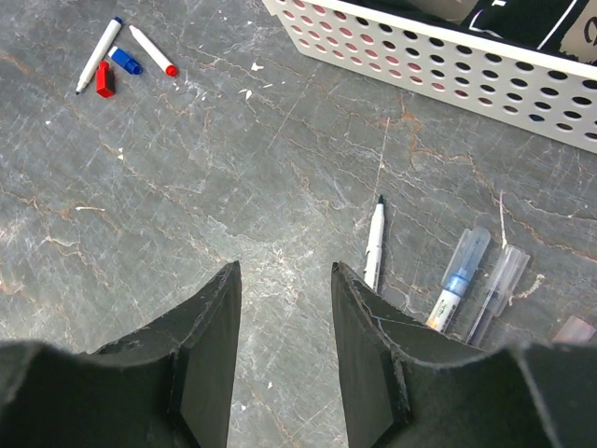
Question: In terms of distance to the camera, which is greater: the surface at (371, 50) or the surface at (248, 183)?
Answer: the surface at (248, 183)

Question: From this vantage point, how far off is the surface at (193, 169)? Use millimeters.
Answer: 327 mm

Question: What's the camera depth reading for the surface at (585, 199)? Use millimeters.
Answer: 235 mm

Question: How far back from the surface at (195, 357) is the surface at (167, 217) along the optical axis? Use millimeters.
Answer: 247 mm

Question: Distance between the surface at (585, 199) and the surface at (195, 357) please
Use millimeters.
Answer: 248 mm

